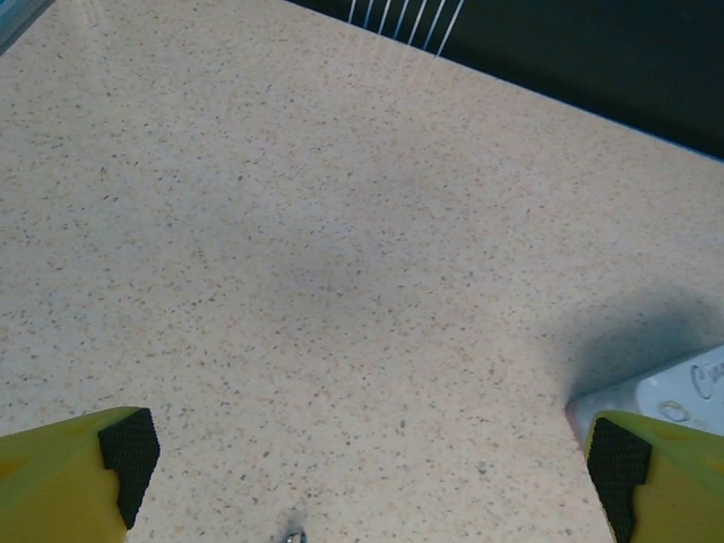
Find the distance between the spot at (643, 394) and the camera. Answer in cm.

roughly 27.7 cm

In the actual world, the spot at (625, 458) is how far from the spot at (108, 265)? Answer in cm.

roughly 32.7 cm

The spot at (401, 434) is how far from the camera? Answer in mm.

roughly 307 mm

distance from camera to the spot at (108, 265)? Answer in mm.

roughly 311 mm

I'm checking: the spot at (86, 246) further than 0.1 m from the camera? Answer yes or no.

yes

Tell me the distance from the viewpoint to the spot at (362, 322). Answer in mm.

roughly 337 mm

